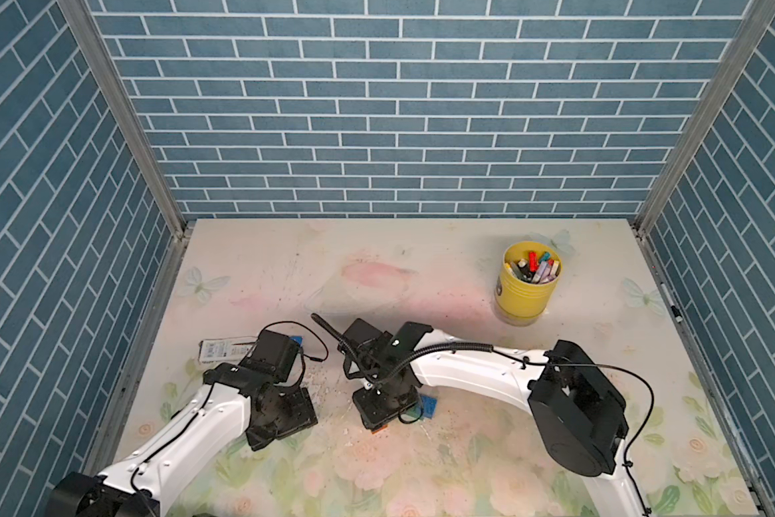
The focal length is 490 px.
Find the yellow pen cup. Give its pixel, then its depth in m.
(530, 271), 1.000 m
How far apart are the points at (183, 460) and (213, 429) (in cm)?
5.3
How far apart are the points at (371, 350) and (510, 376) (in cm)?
23.8
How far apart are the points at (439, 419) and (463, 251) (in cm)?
43.1
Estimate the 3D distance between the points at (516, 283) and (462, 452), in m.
0.327
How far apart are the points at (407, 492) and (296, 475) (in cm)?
19.3
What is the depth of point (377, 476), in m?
0.848
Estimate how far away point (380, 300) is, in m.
1.085
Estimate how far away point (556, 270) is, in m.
0.962
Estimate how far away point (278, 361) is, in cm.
70.9
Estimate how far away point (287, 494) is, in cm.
82.9
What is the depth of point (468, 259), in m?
1.172
